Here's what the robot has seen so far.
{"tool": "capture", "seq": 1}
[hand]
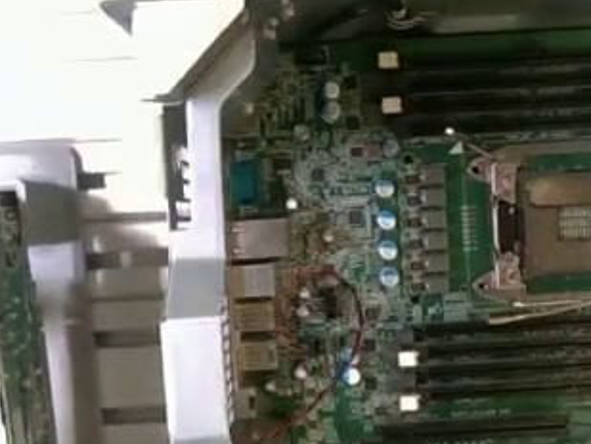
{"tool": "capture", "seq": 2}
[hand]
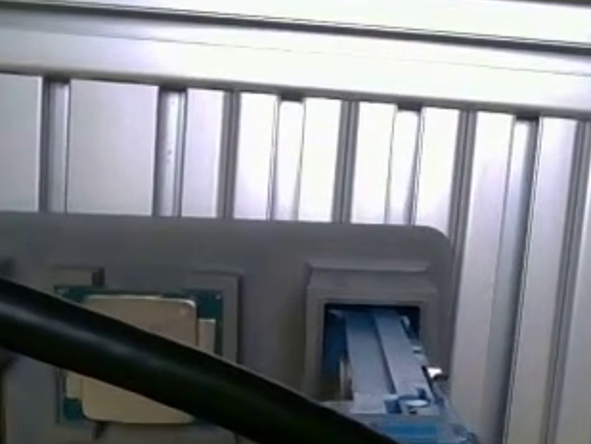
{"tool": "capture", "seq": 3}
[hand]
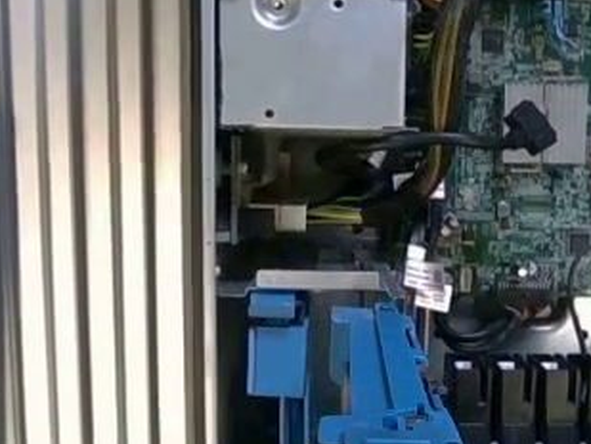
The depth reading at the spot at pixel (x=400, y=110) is 0.258 m.
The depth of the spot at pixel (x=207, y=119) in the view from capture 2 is 0.260 m.
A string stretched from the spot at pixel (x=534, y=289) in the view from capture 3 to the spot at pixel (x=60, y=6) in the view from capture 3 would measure 0.304 m.
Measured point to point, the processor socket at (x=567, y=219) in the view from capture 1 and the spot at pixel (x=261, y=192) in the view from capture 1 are 0.146 m apart.
